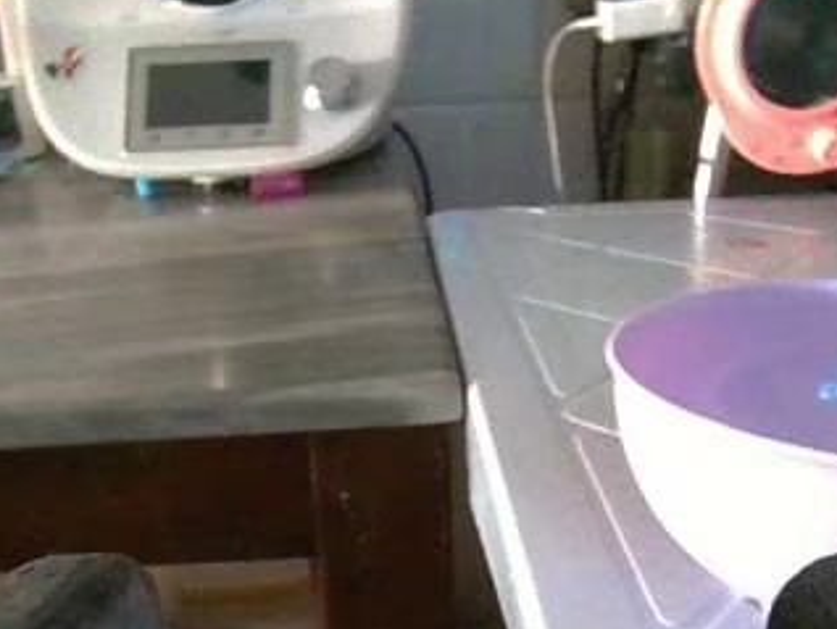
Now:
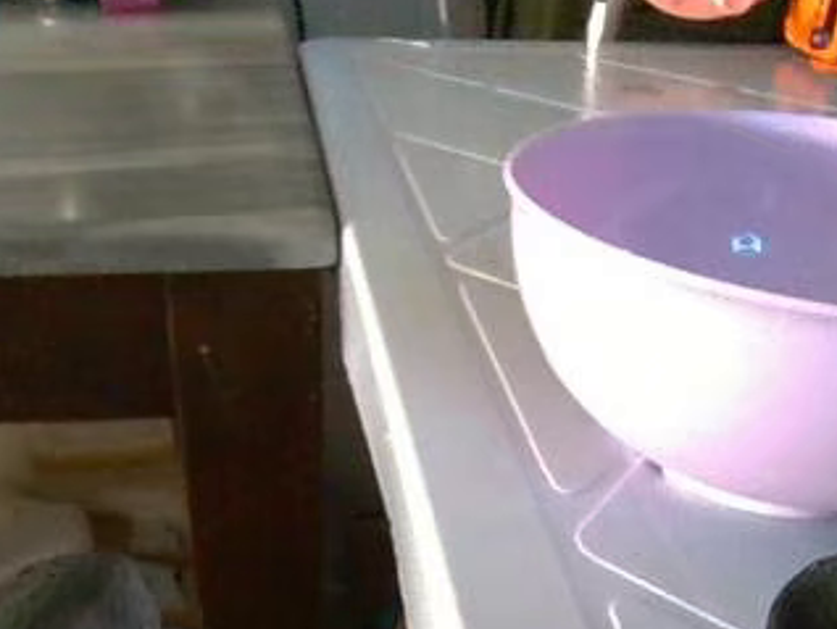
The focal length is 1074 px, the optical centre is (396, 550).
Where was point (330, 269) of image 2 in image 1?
[457, 424]
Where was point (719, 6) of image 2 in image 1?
[820, 161]
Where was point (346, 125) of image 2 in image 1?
[470, 291]
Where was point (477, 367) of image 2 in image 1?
[590, 511]
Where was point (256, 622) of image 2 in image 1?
out of view
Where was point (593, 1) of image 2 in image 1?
[698, 162]
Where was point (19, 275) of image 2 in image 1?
[186, 437]
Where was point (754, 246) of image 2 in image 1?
out of view
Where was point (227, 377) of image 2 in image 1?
[365, 521]
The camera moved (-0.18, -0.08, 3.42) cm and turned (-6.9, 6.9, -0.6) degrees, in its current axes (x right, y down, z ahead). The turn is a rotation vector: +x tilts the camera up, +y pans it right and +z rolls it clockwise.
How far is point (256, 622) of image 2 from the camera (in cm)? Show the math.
Match in image 1: out of view, so can't triangulate
Estimated depth ≈ 51.1 cm
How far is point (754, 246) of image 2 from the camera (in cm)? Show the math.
Match in image 1: out of view, so can't triangulate
Estimated depth ≈ 27.6 cm
